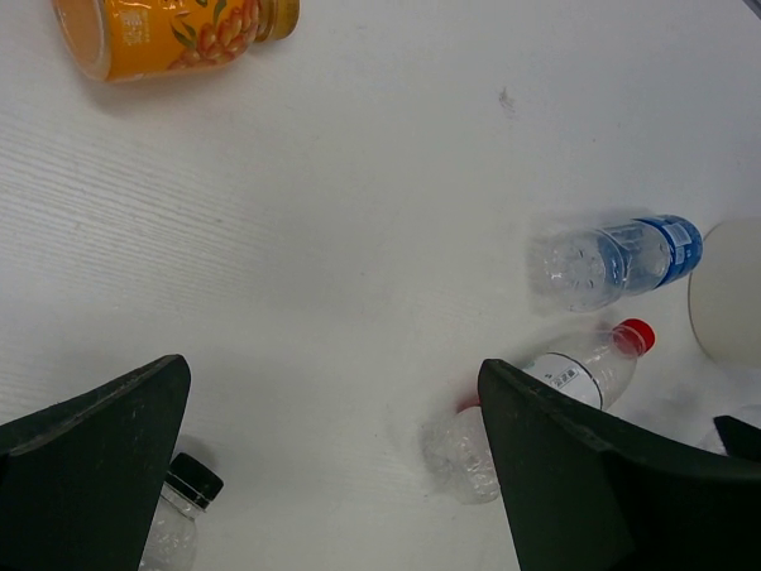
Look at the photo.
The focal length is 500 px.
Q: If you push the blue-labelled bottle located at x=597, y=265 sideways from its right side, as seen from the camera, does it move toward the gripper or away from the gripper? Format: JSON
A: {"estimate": "toward the gripper"}
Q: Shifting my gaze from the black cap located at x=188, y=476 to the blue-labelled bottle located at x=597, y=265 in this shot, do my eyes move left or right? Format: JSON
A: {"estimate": "right"}
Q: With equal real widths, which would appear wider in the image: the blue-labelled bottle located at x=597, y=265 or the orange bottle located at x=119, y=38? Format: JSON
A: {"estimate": "the orange bottle"}
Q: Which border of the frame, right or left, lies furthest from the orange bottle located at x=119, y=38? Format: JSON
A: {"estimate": "right"}
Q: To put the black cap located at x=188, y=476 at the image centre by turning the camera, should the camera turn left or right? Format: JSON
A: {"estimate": "left"}
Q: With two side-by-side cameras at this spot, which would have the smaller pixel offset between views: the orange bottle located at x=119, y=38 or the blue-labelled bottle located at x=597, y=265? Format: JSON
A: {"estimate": "the blue-labelled bottle"}
